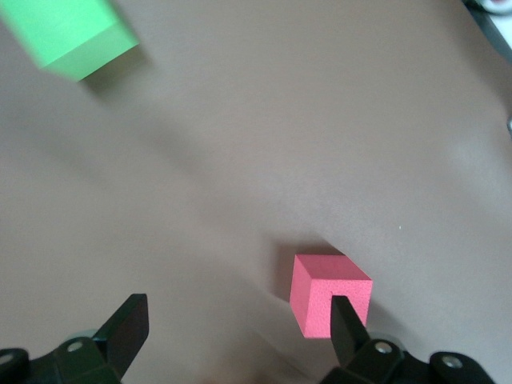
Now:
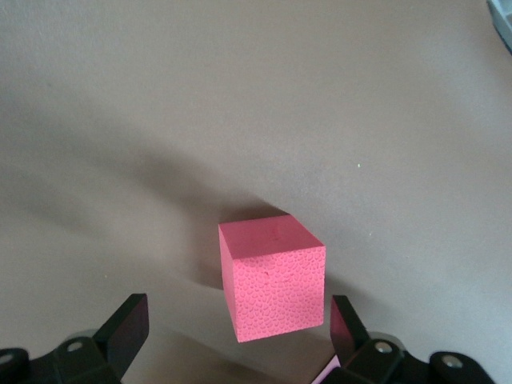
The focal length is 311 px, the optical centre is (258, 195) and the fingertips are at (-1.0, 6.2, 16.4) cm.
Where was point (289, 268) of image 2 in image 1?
[346, 291]
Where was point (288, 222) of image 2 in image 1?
[345, 260]
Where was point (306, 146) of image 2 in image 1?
[363, 209]
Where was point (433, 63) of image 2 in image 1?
[463, 162]
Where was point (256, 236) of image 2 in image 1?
[323, 266]
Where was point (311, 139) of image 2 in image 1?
[368, 205]
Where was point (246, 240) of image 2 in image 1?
[317, 268]
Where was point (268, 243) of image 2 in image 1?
[333, 272]
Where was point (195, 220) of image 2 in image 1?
[279, 249]
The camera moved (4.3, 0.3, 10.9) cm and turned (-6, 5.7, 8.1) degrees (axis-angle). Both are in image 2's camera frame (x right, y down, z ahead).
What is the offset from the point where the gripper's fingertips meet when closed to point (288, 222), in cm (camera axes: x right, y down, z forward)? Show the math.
Same point in image 1: (345, 260)
Lens distortion: small
With the camera's turn undone = (345, 260) rotated by (6, -5.7, -8.1) degrees = (317, 215)
Disparity in x = 317 - 288 = 29 px
Pixels from centre = 317 - 258 = 59 px
Depth = (focal length * move right - pixels from centre * move ahead) / disparity = (311 * 4.3 - 59 * 10.9) / 29 = (1337.3 - 643.1) / 29 = 694.2 / 29 = 23.9 cm
Right of the camera = (x - centre x) * depth / focal length = (288 - 258) * 23.9 / 311 = 2.3 cm
Down from the camera = (y - centre y) * depth / focal length = (222 - 195) * 23.9 / 311 = 2.1 cm
Offset = (right, down, depth) - fingertips = (2.3, 2.1, 23.9) - (-1.0, 6.2, 16.4) = (3.3, -4.1, 7.5) cm
Would the fingertips close on that exact spot? no
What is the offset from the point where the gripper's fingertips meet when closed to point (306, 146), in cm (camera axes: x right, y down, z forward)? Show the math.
Same point in image 1: (363, 209)
Lens distortion: small, but the shift is too small to rely on once the turn is undone
Depth by eye ~ 24.0 cm
Right of the camera = (x - centre x) * depth / focal length = (306 - 258) * 24.0 / 311 = 3.7 cm
Down from the camera = (y - centre y) * depth / focal length = (146 - 195) * 24.0 / 311 = -3.8 cm
Offset = (right, down, depth) - fingertips = (3.7, -3.8, 24.0) - (-1.0, 6.2, 16.4) = (4.7, -10.0, 7.6) cm
Would the fingertips close on that exact spot? no
